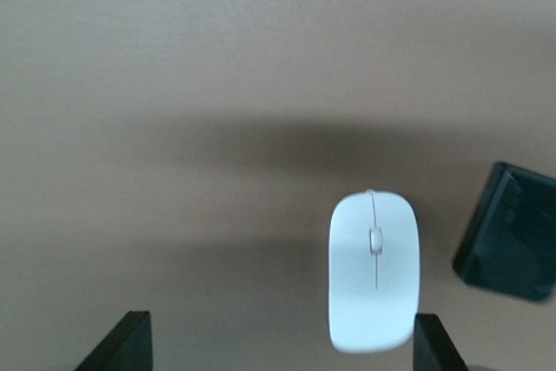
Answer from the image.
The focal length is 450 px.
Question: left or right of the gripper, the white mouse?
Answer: Right.

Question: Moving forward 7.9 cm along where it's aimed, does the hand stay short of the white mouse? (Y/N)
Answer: Y.

